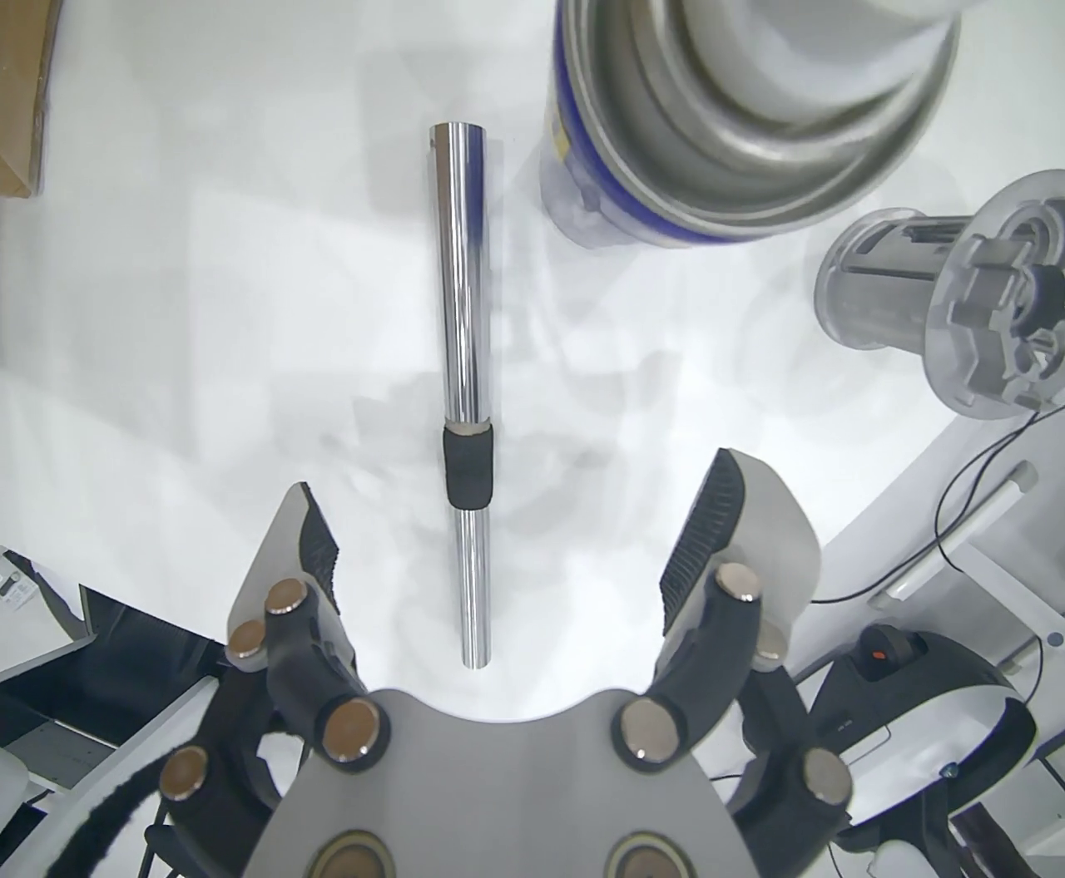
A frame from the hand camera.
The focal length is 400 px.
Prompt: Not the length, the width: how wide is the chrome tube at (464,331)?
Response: 0.017 metres

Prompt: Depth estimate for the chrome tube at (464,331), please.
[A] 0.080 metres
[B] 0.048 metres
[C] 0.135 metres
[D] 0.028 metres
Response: C

